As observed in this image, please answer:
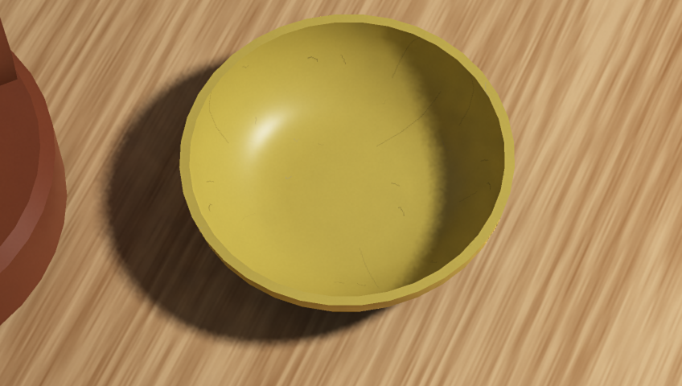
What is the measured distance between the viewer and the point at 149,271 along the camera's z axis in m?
0.68

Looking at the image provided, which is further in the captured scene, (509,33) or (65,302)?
(509,33)

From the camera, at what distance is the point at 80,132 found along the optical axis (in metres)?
0.71

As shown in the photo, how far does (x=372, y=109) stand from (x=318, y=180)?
3.0 cm

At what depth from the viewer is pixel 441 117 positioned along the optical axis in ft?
2.28

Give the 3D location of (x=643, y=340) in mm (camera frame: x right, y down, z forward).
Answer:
(92, 45, 667)

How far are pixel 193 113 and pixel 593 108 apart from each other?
5.14 inches

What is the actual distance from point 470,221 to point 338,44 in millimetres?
73

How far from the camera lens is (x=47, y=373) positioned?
0.67 meters

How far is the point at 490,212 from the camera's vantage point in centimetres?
66.5

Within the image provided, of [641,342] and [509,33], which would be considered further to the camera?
[509,33]

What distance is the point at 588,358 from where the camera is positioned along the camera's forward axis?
2.181ft

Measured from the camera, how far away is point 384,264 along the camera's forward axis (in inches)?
26.65

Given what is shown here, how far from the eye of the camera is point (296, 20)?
726mm

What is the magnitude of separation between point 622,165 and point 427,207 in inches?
2.54

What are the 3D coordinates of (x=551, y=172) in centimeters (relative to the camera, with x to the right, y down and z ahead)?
(6.7, -0.7, 69.6)

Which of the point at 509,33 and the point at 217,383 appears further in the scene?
the point at 509,33
